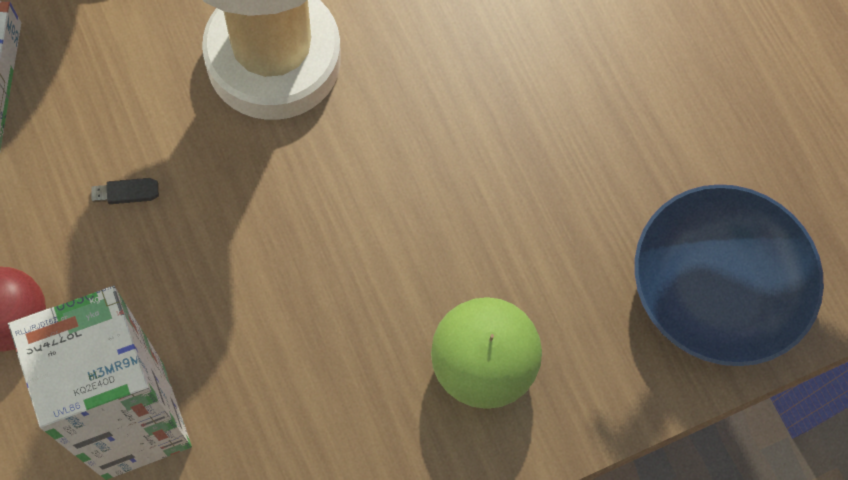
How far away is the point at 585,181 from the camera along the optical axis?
1019 mm

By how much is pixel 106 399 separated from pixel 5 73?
14.80 inches

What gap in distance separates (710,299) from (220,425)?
0.386 metres

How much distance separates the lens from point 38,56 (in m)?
1.036

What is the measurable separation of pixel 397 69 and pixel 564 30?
0.145 m

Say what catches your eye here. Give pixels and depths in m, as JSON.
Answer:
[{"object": "bowl", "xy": [729, 275], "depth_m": 0.993}, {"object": "box", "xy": [99, 384], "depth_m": 0.749}]

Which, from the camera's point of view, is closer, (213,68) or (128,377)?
(128,377)

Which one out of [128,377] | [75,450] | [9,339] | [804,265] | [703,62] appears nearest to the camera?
[128,377]

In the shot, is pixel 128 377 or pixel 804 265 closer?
pixel 128 377

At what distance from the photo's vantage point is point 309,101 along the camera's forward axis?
1.012 meters

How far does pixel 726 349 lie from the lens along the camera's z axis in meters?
0.964

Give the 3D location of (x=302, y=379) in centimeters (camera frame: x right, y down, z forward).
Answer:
(-9.1, 10.5, 95.6)

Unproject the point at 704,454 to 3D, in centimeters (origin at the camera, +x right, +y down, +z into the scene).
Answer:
(38.3, 29.3, 174.0)

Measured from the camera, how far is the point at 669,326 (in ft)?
3.167

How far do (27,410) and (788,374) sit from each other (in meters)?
0.572

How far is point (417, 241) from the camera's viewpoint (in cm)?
99.7

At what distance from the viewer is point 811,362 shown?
0.977m

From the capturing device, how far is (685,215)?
3.258 feet
